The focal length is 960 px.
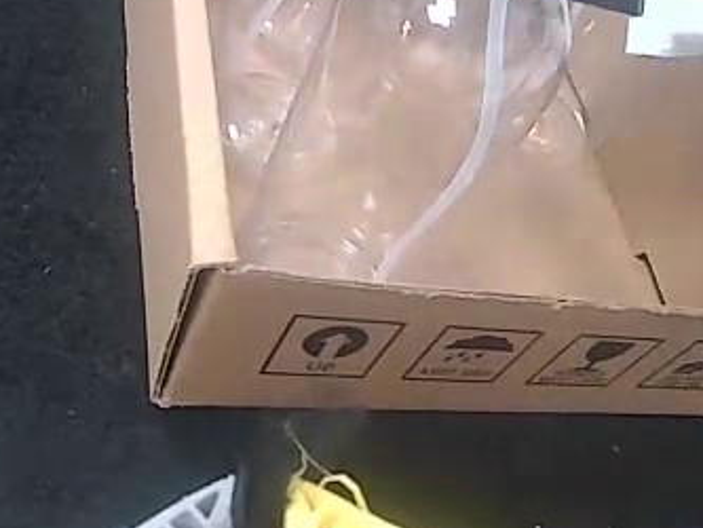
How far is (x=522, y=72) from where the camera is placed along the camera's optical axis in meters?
0.173

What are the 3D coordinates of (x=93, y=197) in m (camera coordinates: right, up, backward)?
(-0.061, 0.016, -0.229)

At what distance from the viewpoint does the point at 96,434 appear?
0.644ft

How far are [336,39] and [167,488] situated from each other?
3.77 inches

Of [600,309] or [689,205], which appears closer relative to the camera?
[600,309]

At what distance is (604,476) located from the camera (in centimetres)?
23.6

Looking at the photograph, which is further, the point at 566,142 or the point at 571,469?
the point at 566,142

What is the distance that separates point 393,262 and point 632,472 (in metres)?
0.081

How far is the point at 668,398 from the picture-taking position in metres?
0.239

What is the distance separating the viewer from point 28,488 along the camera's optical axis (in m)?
0.185

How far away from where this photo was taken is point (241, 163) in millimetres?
249

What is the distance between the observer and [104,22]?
26.3 cm

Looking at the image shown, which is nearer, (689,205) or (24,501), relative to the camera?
(24,501)

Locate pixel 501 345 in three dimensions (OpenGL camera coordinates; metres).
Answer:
(0.032, -0.017, -0.202)

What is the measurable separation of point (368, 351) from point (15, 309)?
7.7 centimetres

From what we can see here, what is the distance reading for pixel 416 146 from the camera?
18.7 centimetres

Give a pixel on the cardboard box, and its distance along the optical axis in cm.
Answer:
[188,172], 17.6 cm
